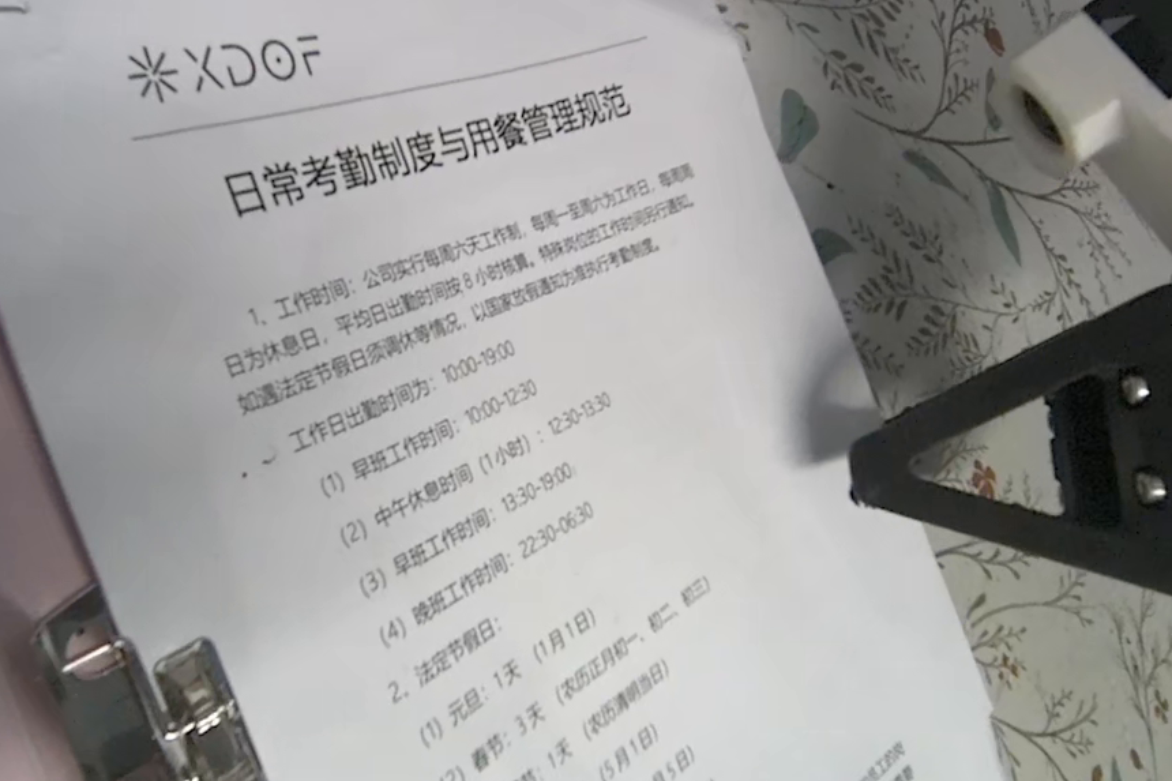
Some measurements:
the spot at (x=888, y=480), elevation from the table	3 cm
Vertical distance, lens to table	17 cm
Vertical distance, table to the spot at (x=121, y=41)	0 cm
